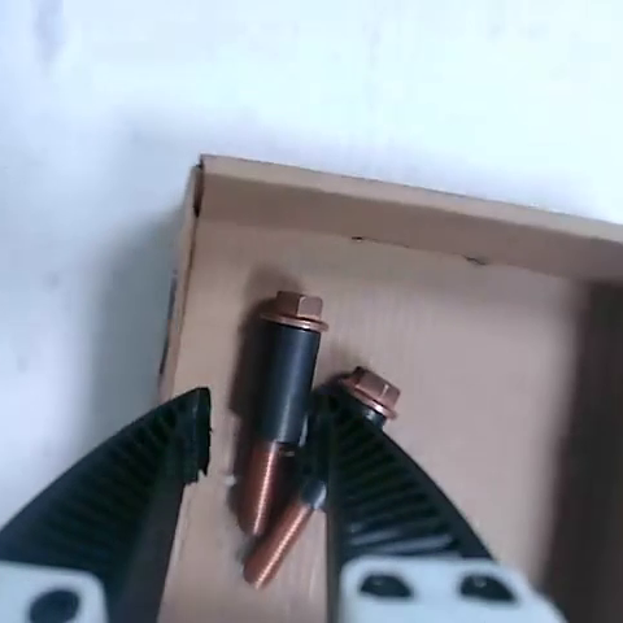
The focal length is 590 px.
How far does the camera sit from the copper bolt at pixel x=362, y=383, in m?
Approximately 0.180 m.
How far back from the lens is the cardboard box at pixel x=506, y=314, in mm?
I'd estimate 188 mm.
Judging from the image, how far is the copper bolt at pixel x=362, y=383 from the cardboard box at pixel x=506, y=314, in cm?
They're about 5.2 cm apart.
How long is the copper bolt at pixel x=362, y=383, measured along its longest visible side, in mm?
Maybe 17 mm.
